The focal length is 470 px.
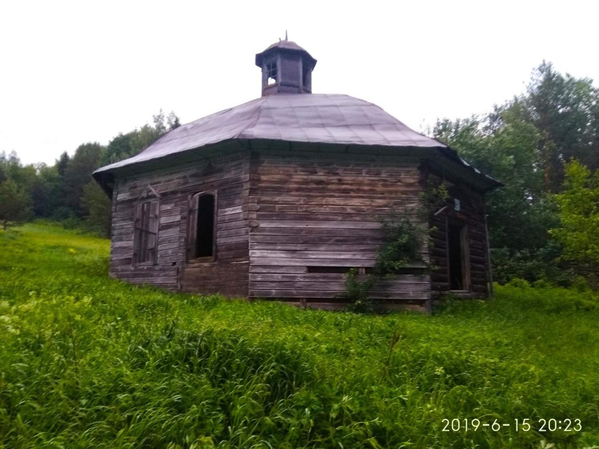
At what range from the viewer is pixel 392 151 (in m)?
10.6

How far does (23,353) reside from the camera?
4.27 m

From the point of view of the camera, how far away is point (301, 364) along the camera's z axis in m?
4.25

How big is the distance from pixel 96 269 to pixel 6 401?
11560mm

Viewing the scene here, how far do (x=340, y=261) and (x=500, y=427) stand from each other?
6.32 m

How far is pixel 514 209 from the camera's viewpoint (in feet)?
67.2

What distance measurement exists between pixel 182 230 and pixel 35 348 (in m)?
6.87

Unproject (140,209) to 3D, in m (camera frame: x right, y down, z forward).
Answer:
(-4.21, -0.41, 12.38)

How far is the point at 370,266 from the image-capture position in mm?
10109

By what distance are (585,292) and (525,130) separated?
544 inches

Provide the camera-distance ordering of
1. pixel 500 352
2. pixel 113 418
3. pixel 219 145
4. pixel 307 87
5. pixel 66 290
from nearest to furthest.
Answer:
pixel 113 418 → pixel 500 352 → pixel 66 290 → pixel 219 145 → pixel 307 87

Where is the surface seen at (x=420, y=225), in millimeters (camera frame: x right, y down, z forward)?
(2674, 32, 10352)

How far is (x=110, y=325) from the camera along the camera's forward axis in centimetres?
552

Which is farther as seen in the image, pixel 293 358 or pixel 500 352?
pixel 500 352

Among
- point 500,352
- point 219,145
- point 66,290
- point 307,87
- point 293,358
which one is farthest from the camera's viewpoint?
point 307,87

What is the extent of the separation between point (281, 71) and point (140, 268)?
8.36 m

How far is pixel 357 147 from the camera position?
10.3m

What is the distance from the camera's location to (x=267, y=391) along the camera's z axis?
13.1ft

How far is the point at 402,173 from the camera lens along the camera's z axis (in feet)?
35.1

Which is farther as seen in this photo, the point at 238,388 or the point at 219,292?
the point at 219,292

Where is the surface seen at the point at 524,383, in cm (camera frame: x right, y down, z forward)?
(225, 160, 468)

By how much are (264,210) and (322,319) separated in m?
3.43
